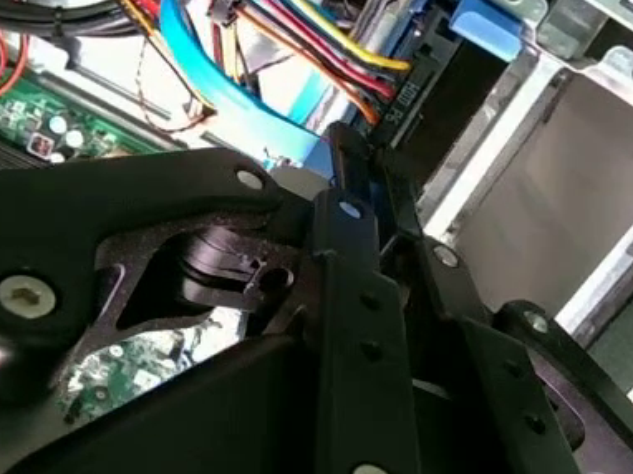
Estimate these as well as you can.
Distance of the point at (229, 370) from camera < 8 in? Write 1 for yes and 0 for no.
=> 1
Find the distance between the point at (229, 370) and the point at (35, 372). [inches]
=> 0.9 in.
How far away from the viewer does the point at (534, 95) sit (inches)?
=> 6.3 in.
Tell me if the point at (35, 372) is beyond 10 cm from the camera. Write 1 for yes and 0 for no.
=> 0
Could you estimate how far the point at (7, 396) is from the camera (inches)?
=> 2.7 in.
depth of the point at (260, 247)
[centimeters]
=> 11.0 cm.
